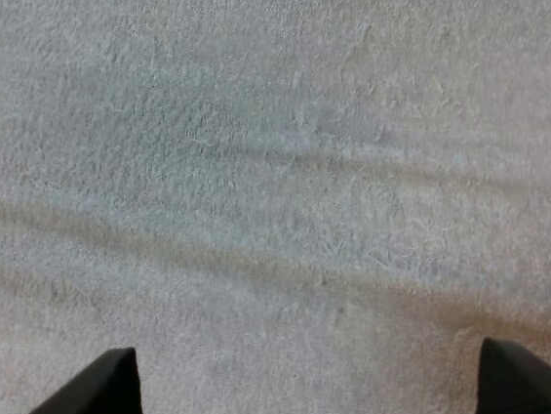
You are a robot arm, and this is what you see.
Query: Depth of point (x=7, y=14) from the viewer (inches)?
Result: It's about 18.3 in away.
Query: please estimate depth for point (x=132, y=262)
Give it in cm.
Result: 39.0 cm, roughly.
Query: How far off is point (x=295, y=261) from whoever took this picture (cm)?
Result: Its depth is about 35.2 cm.
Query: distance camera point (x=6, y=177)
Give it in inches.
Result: Depth: 17.2 in.
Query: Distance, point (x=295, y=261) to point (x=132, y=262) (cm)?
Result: I get 11.3 cm.
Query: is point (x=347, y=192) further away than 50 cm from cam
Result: No.
